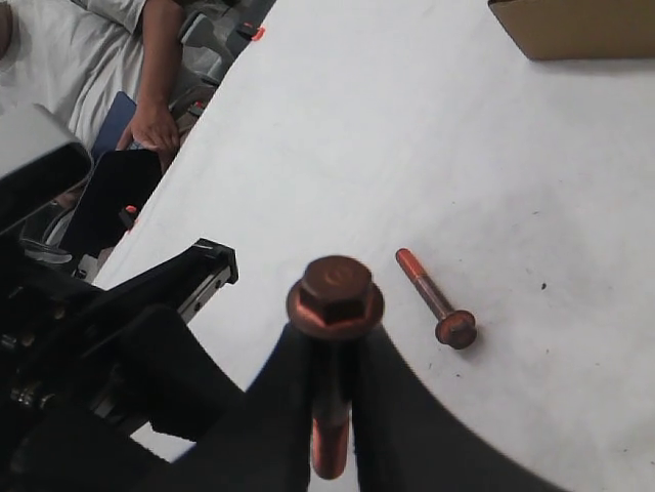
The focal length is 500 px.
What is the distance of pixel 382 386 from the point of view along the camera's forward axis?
90 mm

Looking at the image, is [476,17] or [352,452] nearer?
[352,452]

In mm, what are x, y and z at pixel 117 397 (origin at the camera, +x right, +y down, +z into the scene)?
(-61, 49, 145)

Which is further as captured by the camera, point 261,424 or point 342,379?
point 342,379

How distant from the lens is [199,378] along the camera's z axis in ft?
0.463

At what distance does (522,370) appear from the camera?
0.220 m

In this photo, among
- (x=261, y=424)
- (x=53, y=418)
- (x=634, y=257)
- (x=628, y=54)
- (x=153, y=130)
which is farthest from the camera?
(x=153, y=130)

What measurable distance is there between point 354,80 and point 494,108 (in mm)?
161

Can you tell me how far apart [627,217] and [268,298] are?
0.236 m

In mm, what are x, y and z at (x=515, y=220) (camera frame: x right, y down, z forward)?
(93, -2, 258)

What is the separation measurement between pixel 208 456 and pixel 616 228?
210 mm

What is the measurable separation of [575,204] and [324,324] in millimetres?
186

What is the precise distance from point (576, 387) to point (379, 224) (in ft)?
0.506

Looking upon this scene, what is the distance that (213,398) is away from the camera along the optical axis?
140 millimetres

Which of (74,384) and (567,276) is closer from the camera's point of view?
(74,384)

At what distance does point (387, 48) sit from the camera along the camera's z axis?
42.2 cm

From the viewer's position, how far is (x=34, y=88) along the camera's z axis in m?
1.061

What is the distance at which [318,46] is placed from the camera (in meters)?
0.514

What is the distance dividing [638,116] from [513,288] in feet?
0.328

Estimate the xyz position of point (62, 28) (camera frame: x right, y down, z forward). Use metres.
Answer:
(-0.561, -0.407, 1.058)

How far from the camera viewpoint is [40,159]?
155mm

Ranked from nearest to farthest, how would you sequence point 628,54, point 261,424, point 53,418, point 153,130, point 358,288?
point 261,424
point 358,288
point 53,418
point 628,54
point 153,130

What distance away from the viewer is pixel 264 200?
44.2 centimetres
